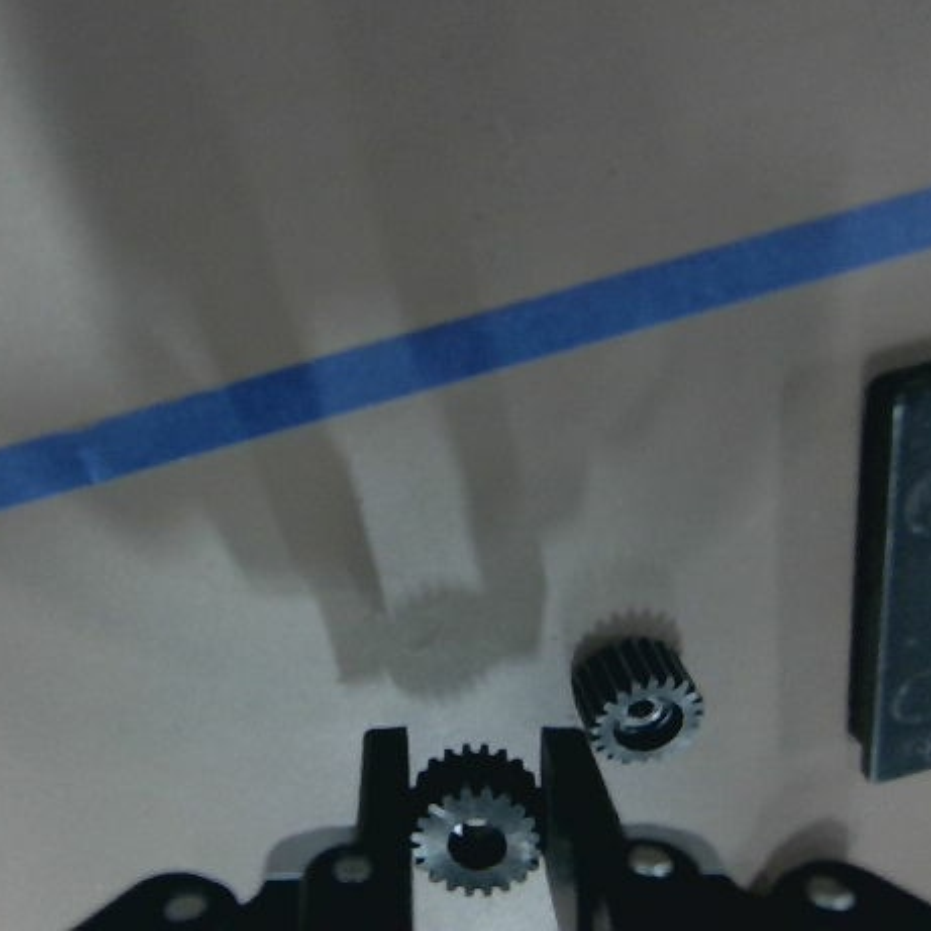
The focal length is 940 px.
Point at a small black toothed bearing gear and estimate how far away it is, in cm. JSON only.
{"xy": [641, 703], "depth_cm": 17.4}
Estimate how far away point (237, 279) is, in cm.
13.1
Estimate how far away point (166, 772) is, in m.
0.17
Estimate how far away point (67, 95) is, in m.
0.12
